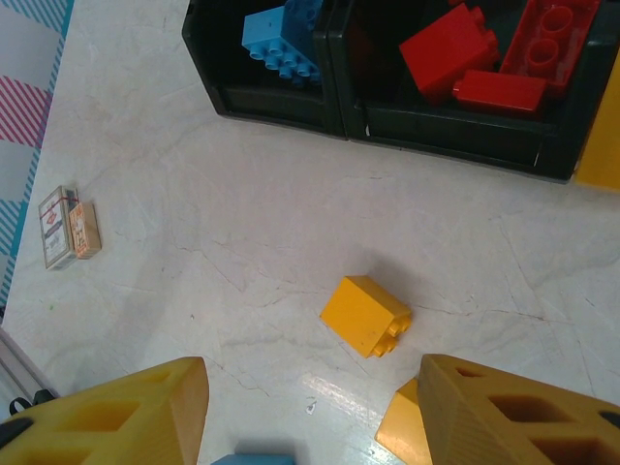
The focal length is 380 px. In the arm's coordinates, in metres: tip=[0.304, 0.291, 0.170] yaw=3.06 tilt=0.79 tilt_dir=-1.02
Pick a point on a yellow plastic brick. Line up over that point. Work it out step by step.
Yellow plastic brick: at (366, 315)
Spot straight below the gripper: (447, 326)
Error right in the image ≈ -0.038 m
Error up in the image ≈ 0.007 m
Image right, in the arm's axes = (cos(yaw), sin(yaw)) = (cos(3.06), sin(3.06)) = (-0.997, 0.082)
Image up, in the arm's axes = (-sin(yaw), cos(yaw)) = (-0.082, -0.997)
Move = error right × image right + error up × image up = -0.038 × (-0.997, 0.082) + 0.007 × (-0.082, -0.997) = (0.037, -0.010) m
New position = tip + move = (0.304, 0.291) + (0.037, -0.010) = (0.341, 0.281) m
Length of the move = √(0.037² + (-0.010)²) = 0.038 m
Already lined up (within 0.02 m)? 0.038 ≥ 0.02, so no
